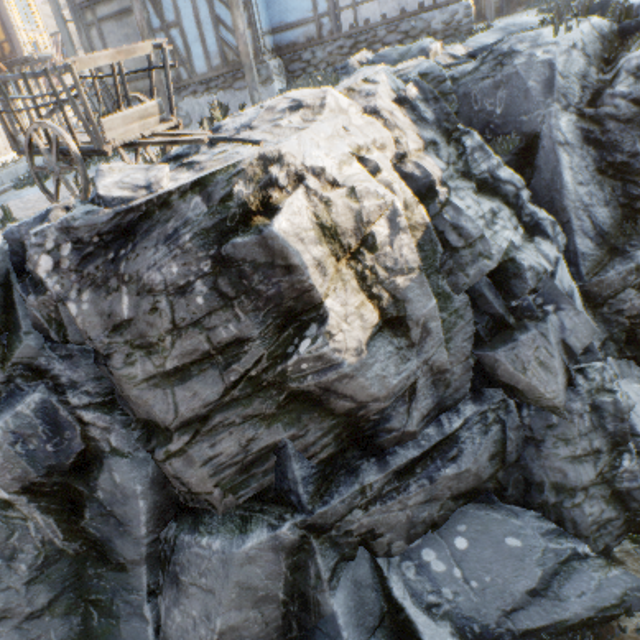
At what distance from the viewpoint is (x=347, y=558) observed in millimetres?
7722

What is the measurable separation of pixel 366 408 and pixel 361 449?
2.59 feet

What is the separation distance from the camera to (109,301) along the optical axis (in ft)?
18.9

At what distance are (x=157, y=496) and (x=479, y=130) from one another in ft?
28.1

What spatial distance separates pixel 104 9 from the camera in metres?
16.8

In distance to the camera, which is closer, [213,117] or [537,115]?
[213,117]

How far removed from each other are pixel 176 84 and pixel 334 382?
40.1 ft

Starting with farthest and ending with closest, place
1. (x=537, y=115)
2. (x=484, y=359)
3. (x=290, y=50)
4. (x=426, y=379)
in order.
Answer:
(x=290, y=50) > (x=537, y=115) > (x=484, y=359) > (x=426, y=379)

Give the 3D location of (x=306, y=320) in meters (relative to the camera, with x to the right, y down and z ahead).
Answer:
(-0.20, 0.03, 6.44)

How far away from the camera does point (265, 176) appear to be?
5.86 meters

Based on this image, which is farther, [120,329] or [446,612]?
[446,612]

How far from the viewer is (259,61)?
49.0ft

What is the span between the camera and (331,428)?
7.29m

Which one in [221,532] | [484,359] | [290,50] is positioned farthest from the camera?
[290,50]

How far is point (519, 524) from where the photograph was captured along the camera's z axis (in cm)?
846

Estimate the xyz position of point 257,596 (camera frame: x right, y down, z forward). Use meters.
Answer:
(-0.89, 3.95, 7.06)

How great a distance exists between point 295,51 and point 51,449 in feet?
45.3

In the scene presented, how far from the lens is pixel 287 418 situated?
6.89 meters

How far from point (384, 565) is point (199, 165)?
20.8 feet

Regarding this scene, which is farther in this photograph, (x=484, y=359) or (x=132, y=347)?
(x=484, y=359)

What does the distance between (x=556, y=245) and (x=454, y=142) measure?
93.4 inches

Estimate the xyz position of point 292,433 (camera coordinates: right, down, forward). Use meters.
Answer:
(-0.40, 1.54, 6.93)

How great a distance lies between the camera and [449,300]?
7849mm
